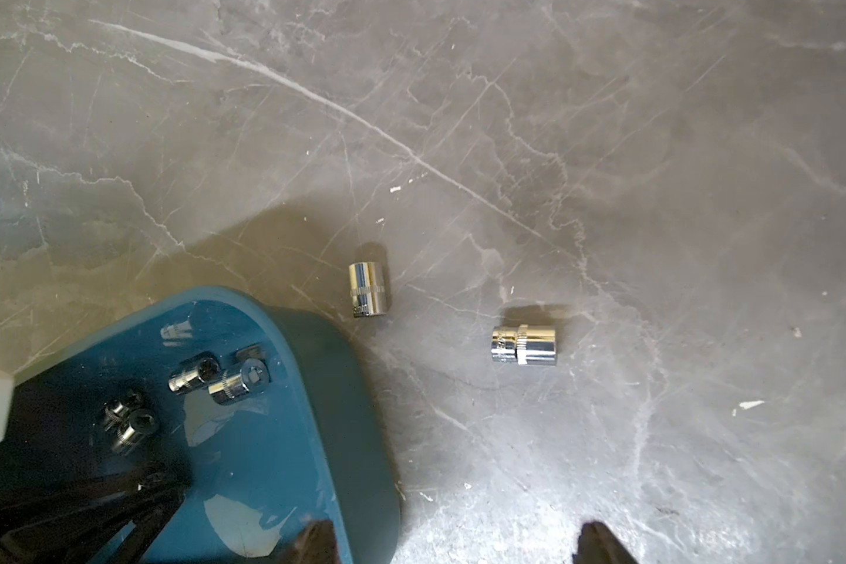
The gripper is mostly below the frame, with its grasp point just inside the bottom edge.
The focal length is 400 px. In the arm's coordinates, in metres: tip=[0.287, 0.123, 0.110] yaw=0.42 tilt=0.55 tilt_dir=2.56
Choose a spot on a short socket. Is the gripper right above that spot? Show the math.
Short socket: at (528, 343)
Going straight down, the gripper lands at: (512, 426)
Gap right in the picture ≈ 0.009 m
Gap up in the picture ≈ 0.039 m
Picture right, in the arm's axes = (cos(yaw), sin(yaw)) = (cos(0.42), sin(0.42)) = (0.913, 0.408)
Picture up, in the arm's axes = (-sin(yaw), cos(yaw)) = (-0.408, 0.913)
Move = gap right × picture right + gap up × picture up = 0.009 × (0.913, 0.408) + 0.039 × (-0.408, 0.913) = (-0.008, 0.039) m
Target = tip + move = (0.287, 0.123) + (-0.008, 0.039) = (0.279, 0.162) m
Length of the move = √((-0.008)² + 0.039²) = 0.040 m
Lined up (within 0.02 m)? 0.040 ≥ 0.02, so no
